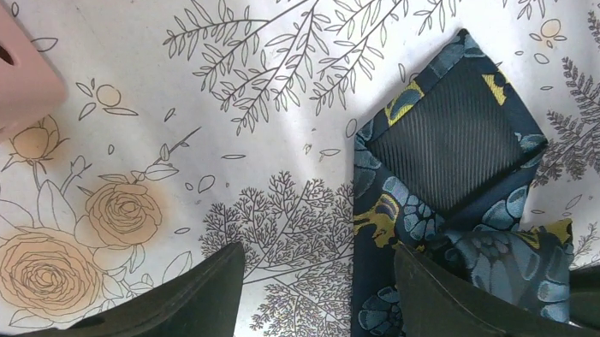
How far to the side of the end effector does the pink basket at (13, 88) lie? Reply in plain English. -> Should be 3.1 in left.
The fabric at (514, 262) closer than 1.6 in to the fingertips? Yes or no? -> no
Checking: how far is the pink basket from my camera right now? Reply in plain English. -> 3.7 in, roughly.
